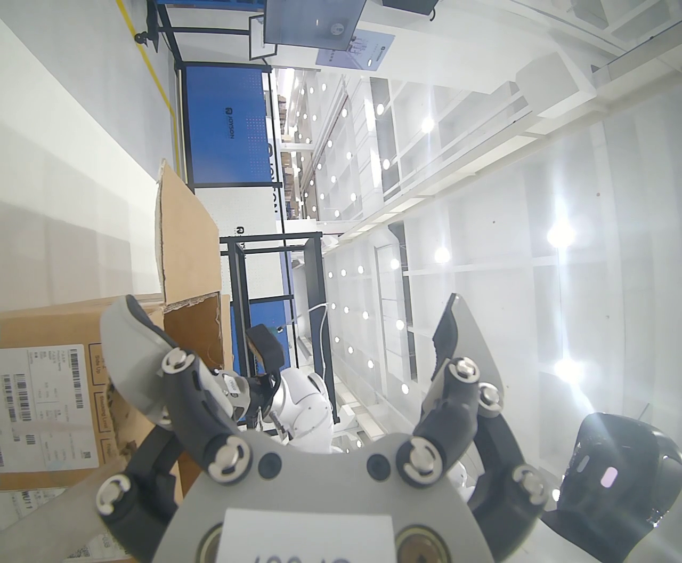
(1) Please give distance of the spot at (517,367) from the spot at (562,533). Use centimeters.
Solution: 280.0 cm
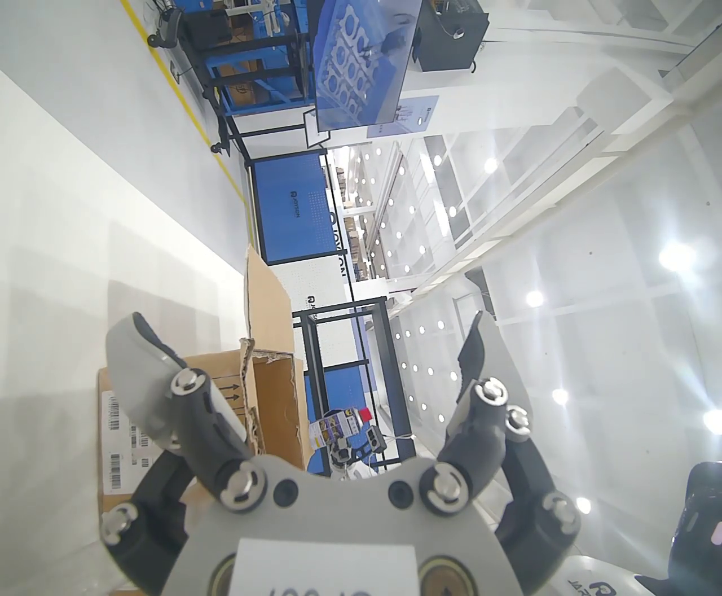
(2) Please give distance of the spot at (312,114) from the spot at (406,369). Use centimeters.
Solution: 564.8 cm
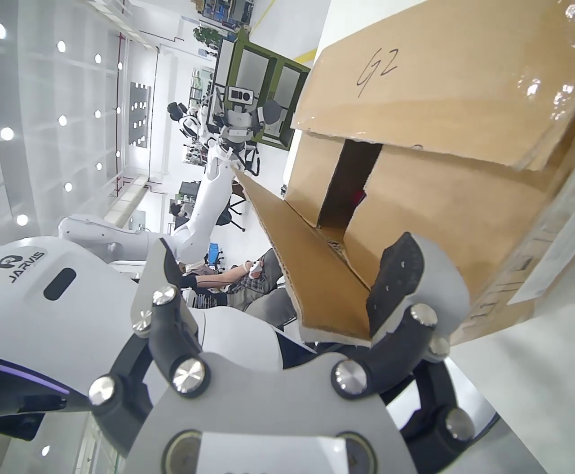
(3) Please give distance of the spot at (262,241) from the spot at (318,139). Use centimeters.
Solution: 252.0 cm
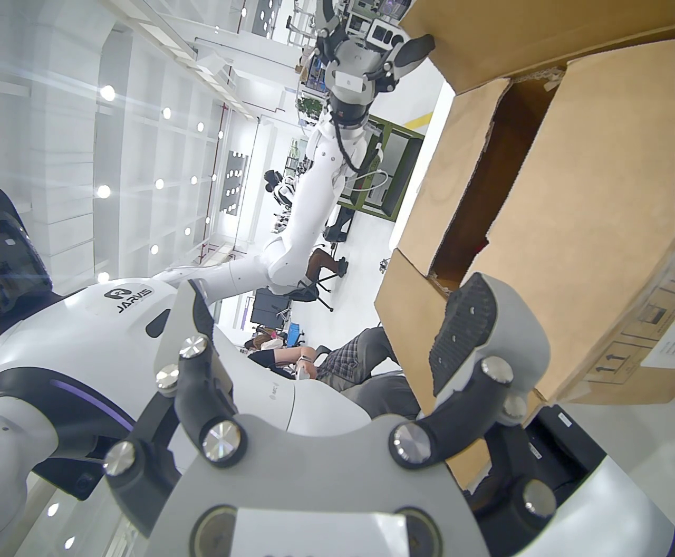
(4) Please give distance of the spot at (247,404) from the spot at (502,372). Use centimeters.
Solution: 43.4 cm
